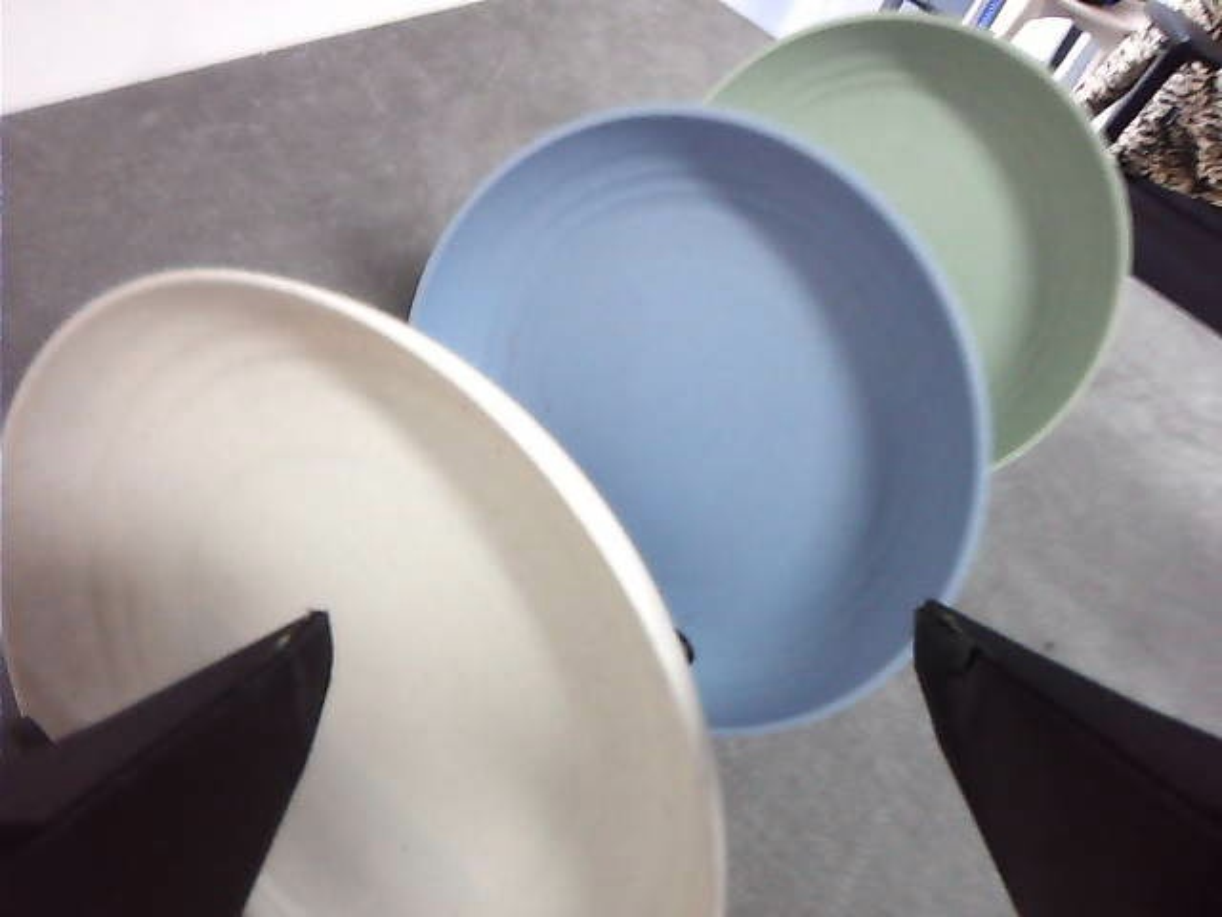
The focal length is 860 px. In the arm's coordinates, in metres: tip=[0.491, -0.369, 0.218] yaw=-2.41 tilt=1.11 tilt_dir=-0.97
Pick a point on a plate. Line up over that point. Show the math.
Plate: pixel (684, 287)
Going straight down, the gripper lands at: (524, 841)
Error right in the picture ≈ 0.034 m
Error up in the picture ≈ 0.164 m
Picture right, in the arm's axes = (cos(yaw), sin(yaw)) = (cos(-2.41), sin(-2.41)) = (-0.744, -0.668)
Picture up, in the arm's axes = (-sin(yaw), cos(yaw)) = (0.668, -0.744)
Move = error right × picture right + error up × picture up = 0.034 × (-0.744, -0.668) + 0.164 × (0.668, -0.744) = (0.084, -0.145) m
Goal = tip + move = (0.491, -0.369) + (0.084, -0.145) = (0.575, -0.514) m
Length of the move = √(0.084² + (-0.145)²) = 0.168 m
Lined up to begin with (within 0.02 m)? 0.168 ≥ 0.02, so no
